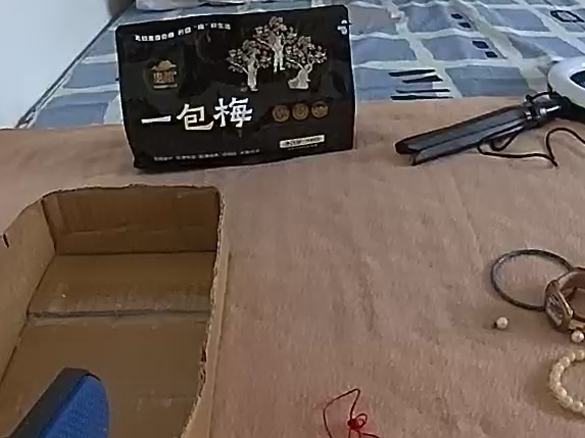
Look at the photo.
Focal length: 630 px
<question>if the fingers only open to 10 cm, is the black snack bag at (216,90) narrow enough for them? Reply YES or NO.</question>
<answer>NO.</answer>
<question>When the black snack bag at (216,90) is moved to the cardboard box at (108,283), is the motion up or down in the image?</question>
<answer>down</answer>
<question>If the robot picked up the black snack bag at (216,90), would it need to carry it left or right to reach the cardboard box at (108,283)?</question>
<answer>left</answer>
